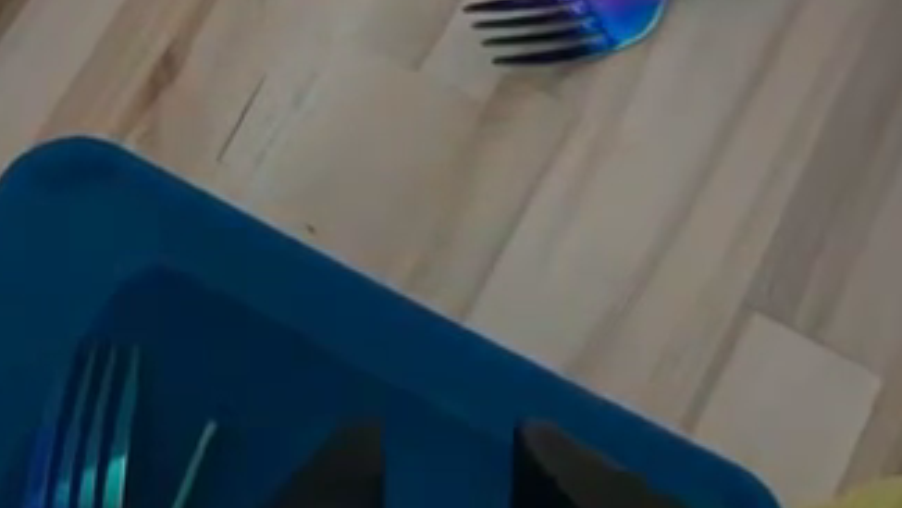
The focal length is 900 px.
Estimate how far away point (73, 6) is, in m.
0.27
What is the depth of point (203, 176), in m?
0.26
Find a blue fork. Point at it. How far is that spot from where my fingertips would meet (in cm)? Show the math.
Where the fingertips would meet: pixel (469, 470), depth ≈ 11.0 cm
Blue fork: pixel (76, 487), depth ≈ 23.1 cm
Ahead = object depth − fingertip depth = 23.1 − 11.0 = 12.1 cm
Right of the fingertips ≈ -9.0 cm
Down from the fingertips ≈ 2.6 cm
Total distance = √(ahead² + right² + down²) = √(12.1² + (-9.0)² + 2.6²) = 15.3 cm
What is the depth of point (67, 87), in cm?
26.8
